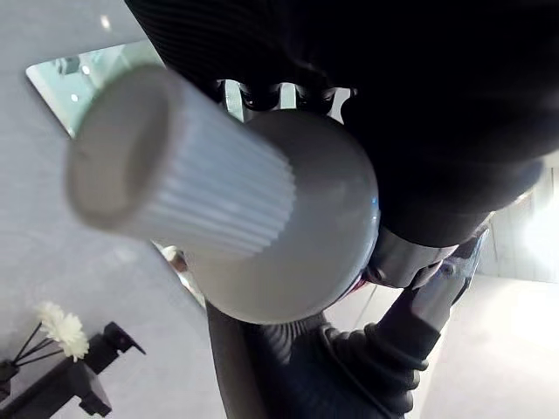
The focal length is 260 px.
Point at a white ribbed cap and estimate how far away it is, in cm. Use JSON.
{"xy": [166, 169], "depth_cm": 4.8}
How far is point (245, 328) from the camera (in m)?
0.12
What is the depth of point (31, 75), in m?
0.36
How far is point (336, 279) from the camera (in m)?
0.07
